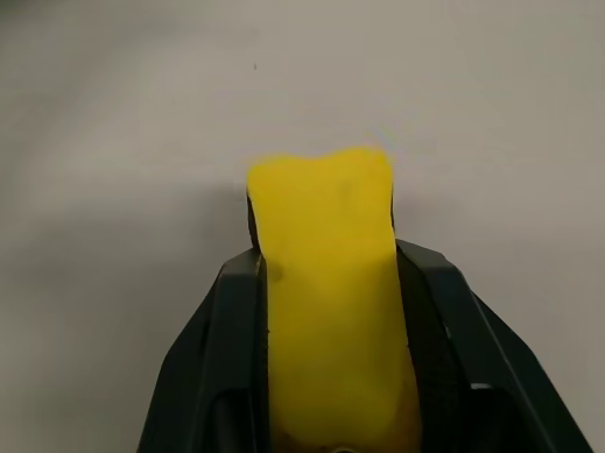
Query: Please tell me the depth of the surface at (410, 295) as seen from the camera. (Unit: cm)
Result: 8.1 centimeters
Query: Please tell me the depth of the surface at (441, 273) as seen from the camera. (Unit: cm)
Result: 7.7 centimeters
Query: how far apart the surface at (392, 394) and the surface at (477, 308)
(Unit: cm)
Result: 2.1 centimeters
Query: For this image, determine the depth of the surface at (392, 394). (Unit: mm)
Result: 78 millimeters
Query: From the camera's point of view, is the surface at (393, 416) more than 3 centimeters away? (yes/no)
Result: Yes
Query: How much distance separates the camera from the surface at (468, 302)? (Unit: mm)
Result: 71 millimeters
